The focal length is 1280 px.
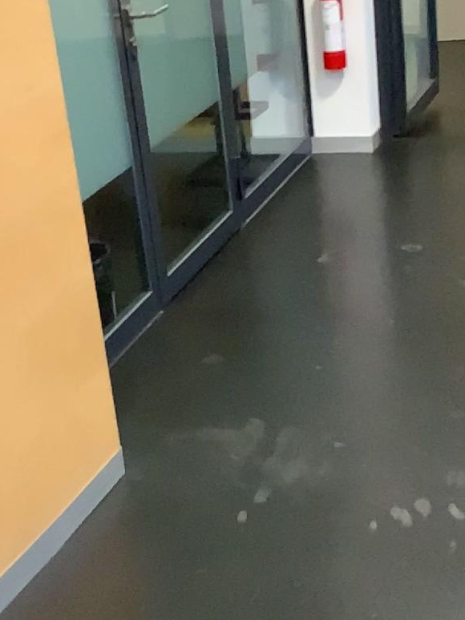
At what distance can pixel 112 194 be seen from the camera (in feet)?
15.0

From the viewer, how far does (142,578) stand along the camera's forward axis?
2.85 m

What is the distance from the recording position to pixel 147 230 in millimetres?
4624

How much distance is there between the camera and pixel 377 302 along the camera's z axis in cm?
434

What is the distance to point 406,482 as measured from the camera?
3.16 meters

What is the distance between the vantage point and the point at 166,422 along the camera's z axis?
365cm
